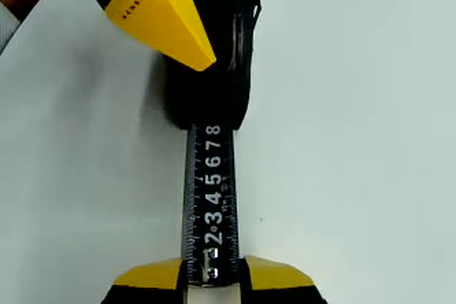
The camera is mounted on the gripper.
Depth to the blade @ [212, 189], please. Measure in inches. about 5.2 in
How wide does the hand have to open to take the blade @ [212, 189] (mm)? about 22 mm
